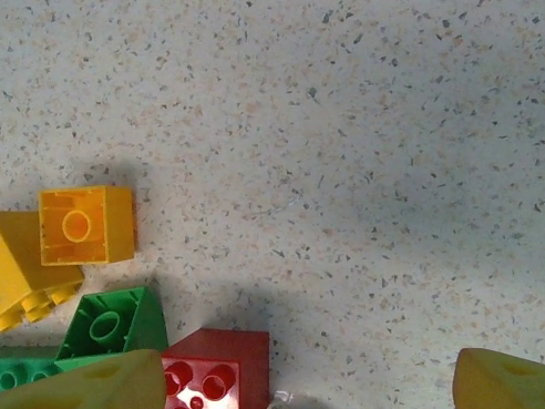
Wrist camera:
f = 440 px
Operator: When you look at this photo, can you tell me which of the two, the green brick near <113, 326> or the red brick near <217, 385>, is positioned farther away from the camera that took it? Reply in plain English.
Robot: Between the green brick near <113, 326> and the red brick near <217, 385>, the greater distance from the camera belongs to the green brick.
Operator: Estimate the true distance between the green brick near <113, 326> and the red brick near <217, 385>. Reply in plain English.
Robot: The straight-line distance between the green brick near <113, 326> and the red brick near <217, 385> is 0.063 meters.
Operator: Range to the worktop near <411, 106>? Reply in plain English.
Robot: Seen from the camera, the worktop near <411, 106> lies at a depth of 0.170 meters.
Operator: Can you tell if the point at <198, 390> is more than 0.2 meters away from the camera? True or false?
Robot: False.
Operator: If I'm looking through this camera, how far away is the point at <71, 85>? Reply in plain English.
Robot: The point at <71, 85> appears at a camera distance of 0.209 meters.
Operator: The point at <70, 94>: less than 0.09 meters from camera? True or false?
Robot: False.
